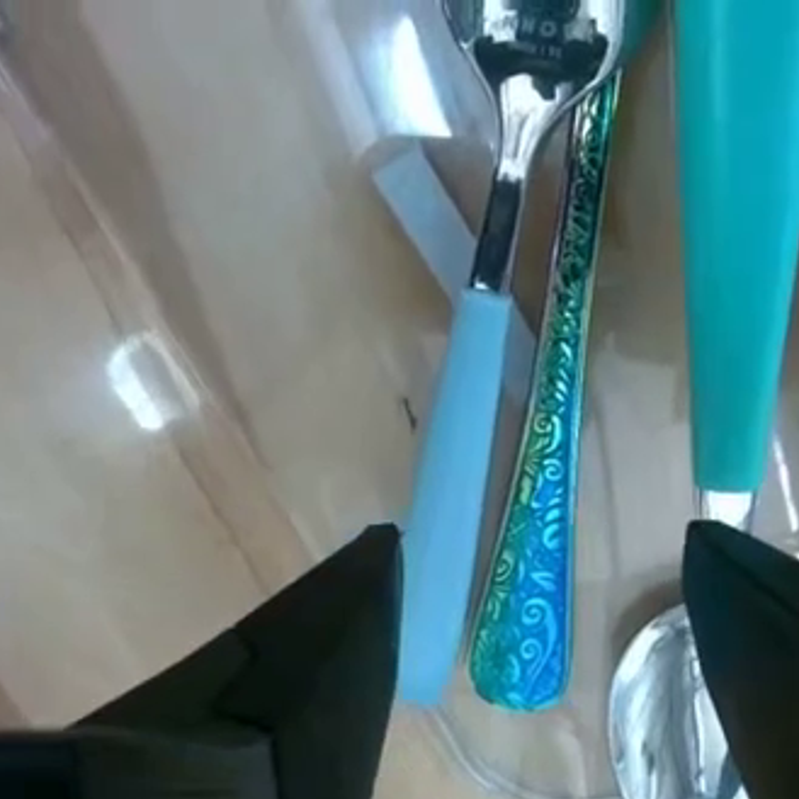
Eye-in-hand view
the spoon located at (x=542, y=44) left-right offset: left by 3 mm
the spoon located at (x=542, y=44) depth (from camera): 105 mm
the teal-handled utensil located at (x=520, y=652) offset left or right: left by 4 mm
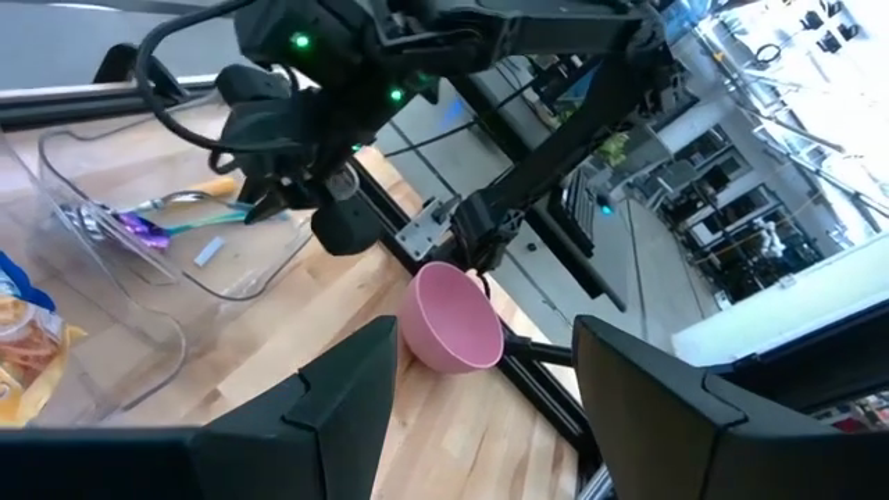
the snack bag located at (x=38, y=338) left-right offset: left by 238 mm
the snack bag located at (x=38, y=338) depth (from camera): 247 mm
